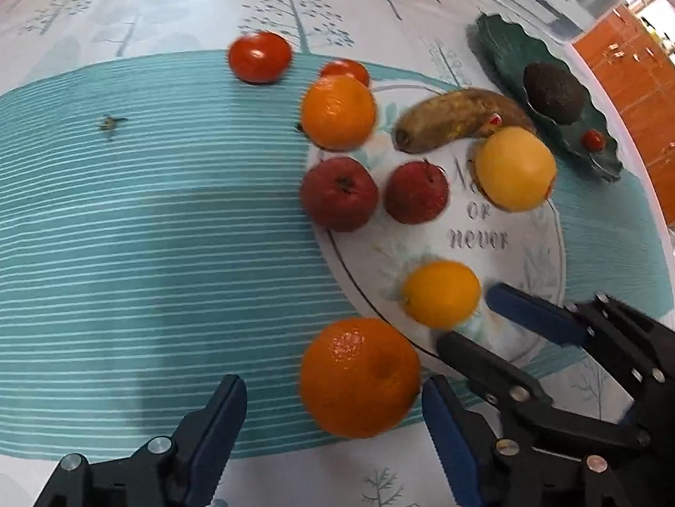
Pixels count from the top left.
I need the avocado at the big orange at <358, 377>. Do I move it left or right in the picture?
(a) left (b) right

a

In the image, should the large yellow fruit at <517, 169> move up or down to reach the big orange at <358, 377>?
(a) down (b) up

a

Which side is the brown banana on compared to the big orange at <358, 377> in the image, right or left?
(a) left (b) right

b

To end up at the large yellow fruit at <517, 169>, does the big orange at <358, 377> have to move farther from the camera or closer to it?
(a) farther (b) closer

a

